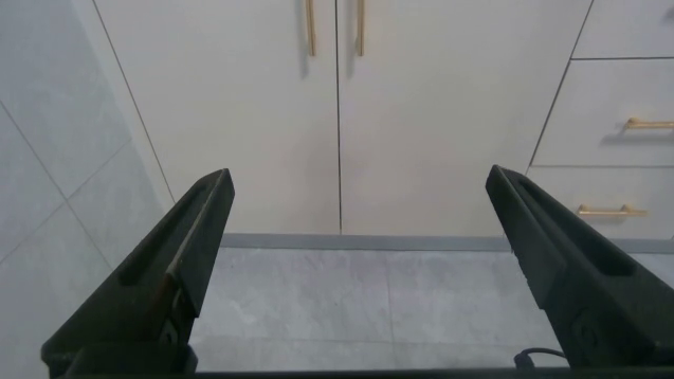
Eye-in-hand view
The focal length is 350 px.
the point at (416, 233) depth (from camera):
88 cm
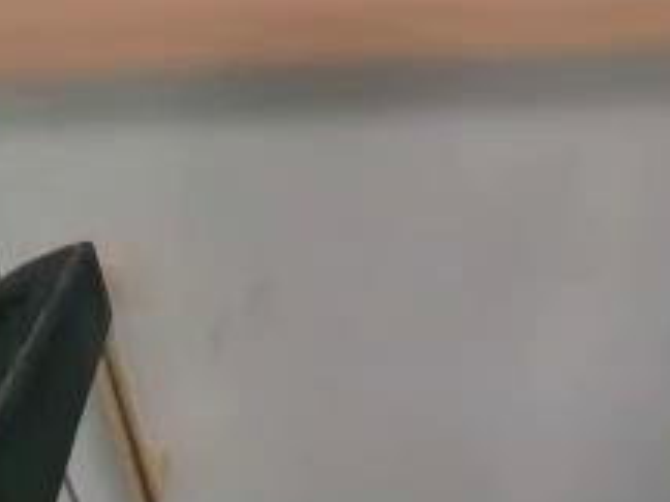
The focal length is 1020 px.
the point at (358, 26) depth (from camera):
28 cm
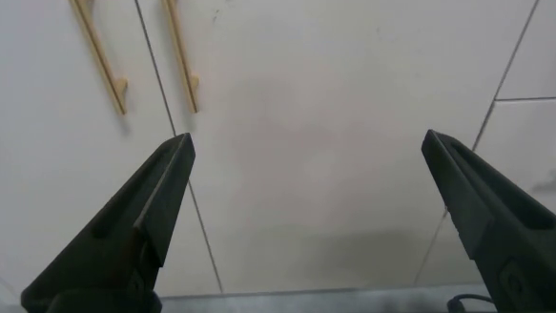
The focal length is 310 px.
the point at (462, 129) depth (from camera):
39 cm
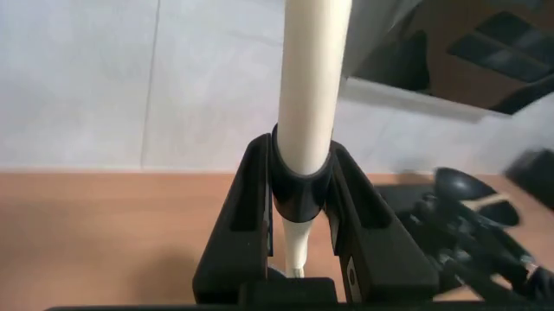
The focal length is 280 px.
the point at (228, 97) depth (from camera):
69 cm
